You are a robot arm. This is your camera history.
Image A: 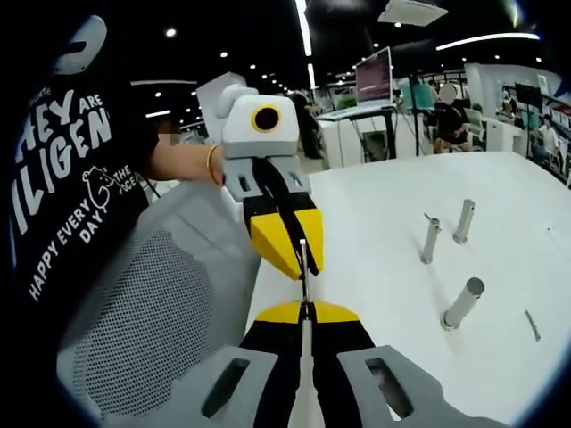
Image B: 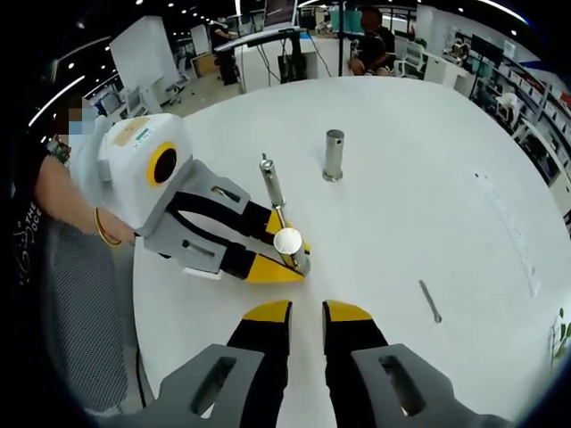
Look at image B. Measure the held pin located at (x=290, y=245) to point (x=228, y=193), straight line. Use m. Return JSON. {"value_m": 0.070}
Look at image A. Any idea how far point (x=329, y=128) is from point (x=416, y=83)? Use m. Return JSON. {"value_m": 1.065}
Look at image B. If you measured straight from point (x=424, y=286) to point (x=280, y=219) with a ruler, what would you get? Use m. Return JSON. {"value_m": 0.159}
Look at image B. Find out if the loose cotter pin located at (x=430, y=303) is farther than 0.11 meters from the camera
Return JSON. {"value": true}
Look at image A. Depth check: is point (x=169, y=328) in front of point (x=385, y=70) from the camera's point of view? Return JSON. {"value": true}
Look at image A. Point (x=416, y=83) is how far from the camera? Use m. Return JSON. {"value_m": 1.123}
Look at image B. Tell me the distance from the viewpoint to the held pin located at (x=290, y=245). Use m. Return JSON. {"value_m": 0.122}
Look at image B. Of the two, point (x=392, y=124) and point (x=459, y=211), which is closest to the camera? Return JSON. {"value": "point (x=459, y=211)"}
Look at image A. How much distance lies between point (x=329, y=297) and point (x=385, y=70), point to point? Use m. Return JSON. {"value_m": 0.744}
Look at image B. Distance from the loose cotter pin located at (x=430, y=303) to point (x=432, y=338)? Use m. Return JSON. {"value_m": 0.040}
